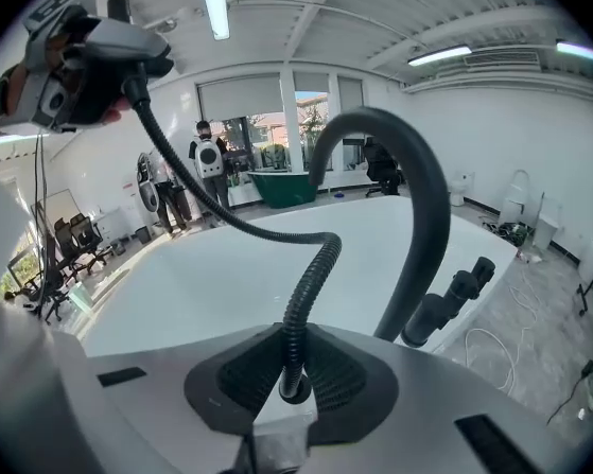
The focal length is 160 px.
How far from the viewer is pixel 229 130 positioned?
270.9 cm

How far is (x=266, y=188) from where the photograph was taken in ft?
8.766

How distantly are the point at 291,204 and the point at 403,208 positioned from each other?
2.172m

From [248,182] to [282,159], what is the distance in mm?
878

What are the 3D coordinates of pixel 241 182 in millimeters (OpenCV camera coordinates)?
(-1162, -1158, 3230)

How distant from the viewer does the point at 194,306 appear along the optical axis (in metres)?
0.625

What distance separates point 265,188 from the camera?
2667 mm

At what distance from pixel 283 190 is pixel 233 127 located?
1.675m

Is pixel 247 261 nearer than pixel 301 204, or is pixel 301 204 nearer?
pixel 247 261

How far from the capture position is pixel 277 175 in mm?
2504

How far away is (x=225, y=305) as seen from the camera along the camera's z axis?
2.249ft

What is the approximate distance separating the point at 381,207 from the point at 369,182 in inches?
130.47

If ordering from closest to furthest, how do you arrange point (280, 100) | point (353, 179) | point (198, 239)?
1. point (198, 239)
2. point (280, 100)
3. point (353, 179)

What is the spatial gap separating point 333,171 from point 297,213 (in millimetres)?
3203

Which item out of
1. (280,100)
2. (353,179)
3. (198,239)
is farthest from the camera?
(353,179)

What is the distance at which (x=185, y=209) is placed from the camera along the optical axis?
2509 mm

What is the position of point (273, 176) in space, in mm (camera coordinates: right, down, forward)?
(-372, -977, 2496)

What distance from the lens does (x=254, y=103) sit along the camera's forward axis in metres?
2.558

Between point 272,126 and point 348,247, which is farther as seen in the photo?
point 272,126

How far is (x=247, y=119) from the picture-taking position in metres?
2.687

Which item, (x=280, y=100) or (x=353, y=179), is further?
(x=353, y=179)

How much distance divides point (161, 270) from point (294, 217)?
2.239ft

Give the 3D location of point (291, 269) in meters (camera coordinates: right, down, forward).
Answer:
(-0.026, 0.160, 0.766)
